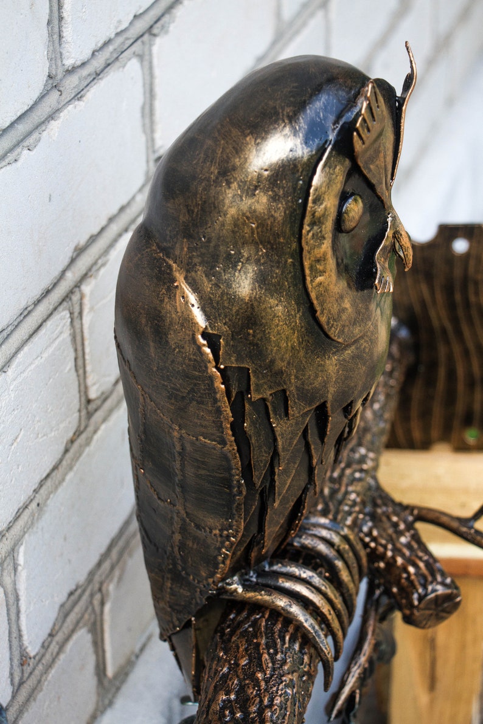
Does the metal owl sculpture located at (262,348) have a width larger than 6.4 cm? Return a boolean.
true
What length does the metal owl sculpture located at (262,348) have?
0.350 m
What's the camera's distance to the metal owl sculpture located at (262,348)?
0.669 m
